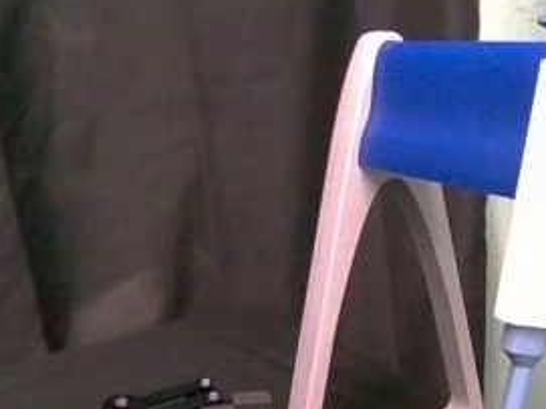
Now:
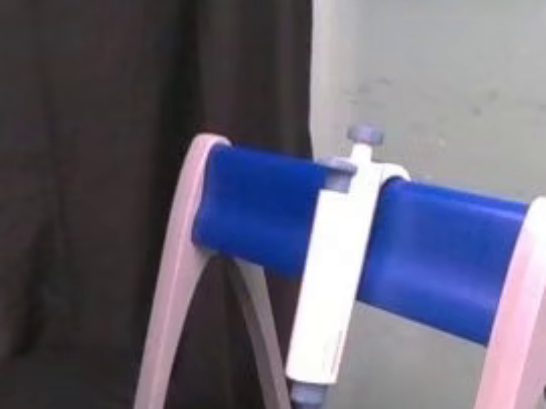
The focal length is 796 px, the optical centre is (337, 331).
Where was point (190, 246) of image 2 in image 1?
[357, 172]
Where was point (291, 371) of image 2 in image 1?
[505, 312]
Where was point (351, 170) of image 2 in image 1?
out of view
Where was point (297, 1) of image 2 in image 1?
out of view
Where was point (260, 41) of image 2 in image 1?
out of view
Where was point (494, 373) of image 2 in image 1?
out of view
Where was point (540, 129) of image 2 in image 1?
out of view
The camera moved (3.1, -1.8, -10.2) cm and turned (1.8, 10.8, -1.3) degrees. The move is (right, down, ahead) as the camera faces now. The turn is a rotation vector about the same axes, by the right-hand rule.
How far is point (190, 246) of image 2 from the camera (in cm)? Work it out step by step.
Same point in image 1: (357, 172)
Lens distortion: small
With the camera's turn undone = (357, 172) rotated by (-1.8, -10.8, 1.3) degrees = (209, 195)
Shift in y = 195 - 246 = -51 px
Pixels from centre = 195 - 331 = -136 px
Depth = (focal length × move down - pixels from centre × move ahead) / shift = (796 × (-1.8) - (-136) × (-10.2)) / (-51) = (-1432.8 - 1387.2) / (-51) = -2820 / (-51) = 55.3 cm
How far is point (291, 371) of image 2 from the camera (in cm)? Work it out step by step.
Same point in image 1: (505, 312)
Lens distortion: small
With the camera's turn undone = (505, 312) rotated by (-1.8, -10.8, 1.3) degrees = (353, 339)
Shift in x = 353 - 291 = 62 px
Pixels from centre = 353 - 337 = 16 px
Depth = (focal length × move right - pixels from centre × move ahead) / shift = (796 × 3.1 - 16 × (-10.2)) / 62 = (2467.6 - (-163.2)) / 62 = 2630.8 / 62 = 42.4 cm
